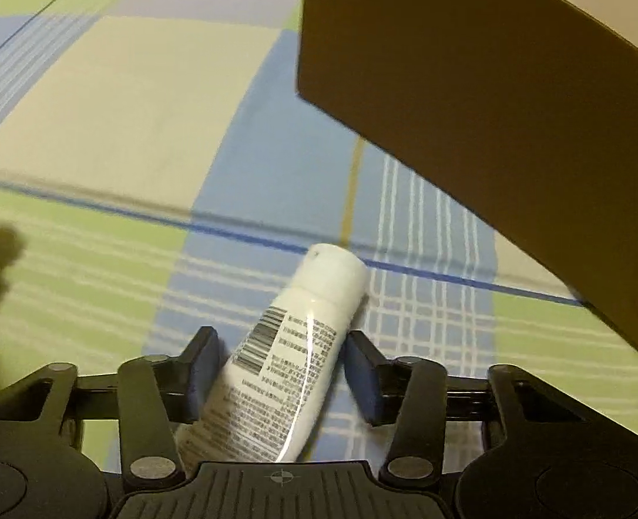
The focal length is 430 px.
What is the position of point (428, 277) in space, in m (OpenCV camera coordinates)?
(0.048, 0.008, 0.190)

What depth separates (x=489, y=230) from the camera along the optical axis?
207mm

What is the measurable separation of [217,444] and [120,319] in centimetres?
7.2

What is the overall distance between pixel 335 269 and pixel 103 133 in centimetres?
14.8

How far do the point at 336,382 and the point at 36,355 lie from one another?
12.0cm

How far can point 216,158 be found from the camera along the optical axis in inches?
8.20

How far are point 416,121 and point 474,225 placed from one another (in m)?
0.058

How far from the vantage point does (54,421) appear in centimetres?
6.3

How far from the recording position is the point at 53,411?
6.6 centimetres

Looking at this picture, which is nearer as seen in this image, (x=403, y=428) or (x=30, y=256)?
(x=403, y=428)

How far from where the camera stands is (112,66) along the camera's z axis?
0.239 metres

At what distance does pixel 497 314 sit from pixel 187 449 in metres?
0.139

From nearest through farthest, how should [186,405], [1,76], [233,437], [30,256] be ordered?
[186,405] → [233,437] → [30,256] → [1,76]

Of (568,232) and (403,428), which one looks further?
(568,232)

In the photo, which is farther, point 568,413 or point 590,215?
point 590,215

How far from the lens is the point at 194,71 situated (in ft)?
0.795

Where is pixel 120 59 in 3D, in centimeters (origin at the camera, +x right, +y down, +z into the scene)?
(-12.8, -13.0, 24.4)

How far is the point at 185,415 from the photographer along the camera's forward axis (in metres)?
0.099

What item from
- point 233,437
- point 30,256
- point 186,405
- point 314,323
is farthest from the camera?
point 30,256

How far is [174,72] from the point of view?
9.46 inches

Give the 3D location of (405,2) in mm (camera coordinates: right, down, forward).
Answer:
(37, -104, 156)

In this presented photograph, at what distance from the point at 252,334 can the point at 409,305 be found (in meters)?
0.072

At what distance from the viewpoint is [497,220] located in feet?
0.669
